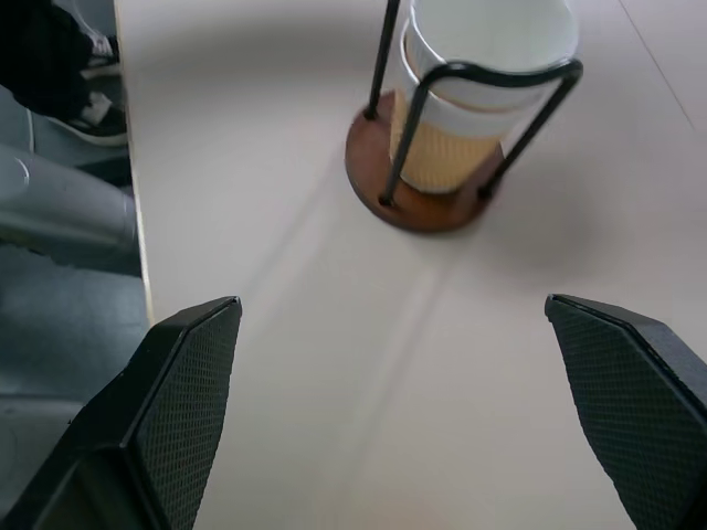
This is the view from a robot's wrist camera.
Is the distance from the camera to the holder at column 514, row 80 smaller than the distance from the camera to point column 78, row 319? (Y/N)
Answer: Y
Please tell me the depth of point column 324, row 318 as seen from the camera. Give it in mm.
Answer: 251 mm
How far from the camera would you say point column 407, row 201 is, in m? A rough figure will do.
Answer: 0.27 m
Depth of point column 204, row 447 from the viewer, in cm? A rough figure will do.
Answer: 8 cm
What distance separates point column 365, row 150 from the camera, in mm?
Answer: 281 mm
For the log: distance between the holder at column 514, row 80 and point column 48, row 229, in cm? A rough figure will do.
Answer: 49 cm
